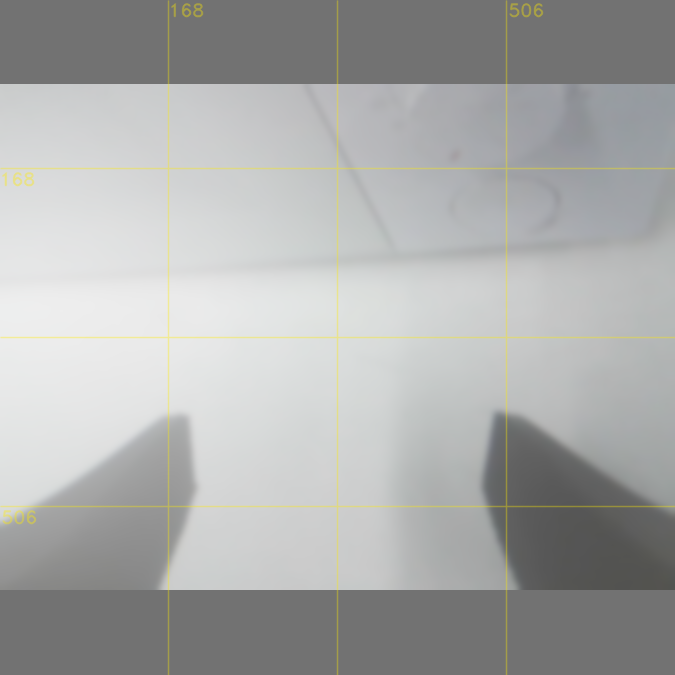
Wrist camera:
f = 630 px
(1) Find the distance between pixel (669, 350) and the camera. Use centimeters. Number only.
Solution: 20.3
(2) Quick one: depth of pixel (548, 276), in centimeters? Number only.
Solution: 22.9
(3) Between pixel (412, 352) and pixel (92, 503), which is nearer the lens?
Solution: pixel (92, 503)
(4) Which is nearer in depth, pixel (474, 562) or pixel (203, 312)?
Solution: pixel (474, 562)
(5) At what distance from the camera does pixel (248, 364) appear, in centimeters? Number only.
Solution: 26.5
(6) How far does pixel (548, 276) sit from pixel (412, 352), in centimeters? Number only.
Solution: 5.6
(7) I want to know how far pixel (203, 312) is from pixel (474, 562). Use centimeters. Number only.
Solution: 16.0
